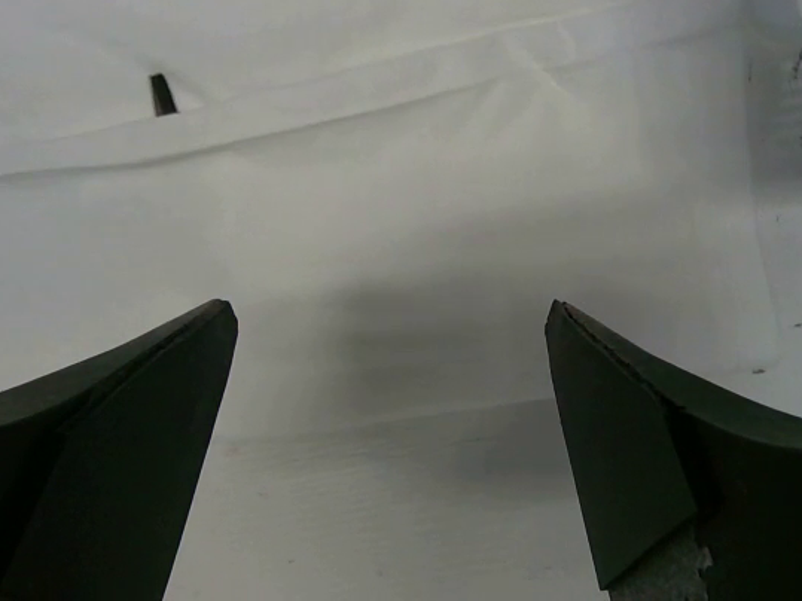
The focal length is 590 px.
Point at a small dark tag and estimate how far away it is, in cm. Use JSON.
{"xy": [159, 94], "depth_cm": 21.3}
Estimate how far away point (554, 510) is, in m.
0.224
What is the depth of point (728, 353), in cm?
21.1
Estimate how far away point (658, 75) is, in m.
0.200
